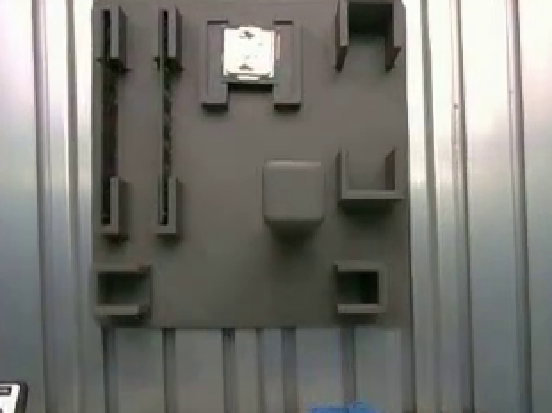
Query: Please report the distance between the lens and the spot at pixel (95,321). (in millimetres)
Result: approximately 468 millimetres
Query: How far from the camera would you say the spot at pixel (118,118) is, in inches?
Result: approximately 18.8 inches
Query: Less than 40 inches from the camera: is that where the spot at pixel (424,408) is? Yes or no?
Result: yes
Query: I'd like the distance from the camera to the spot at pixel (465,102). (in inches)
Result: approximately 19.0 inches
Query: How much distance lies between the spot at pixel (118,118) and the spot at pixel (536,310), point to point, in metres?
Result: approximately 0.307 metres
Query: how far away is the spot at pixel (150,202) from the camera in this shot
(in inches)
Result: approximately 18.4 inches
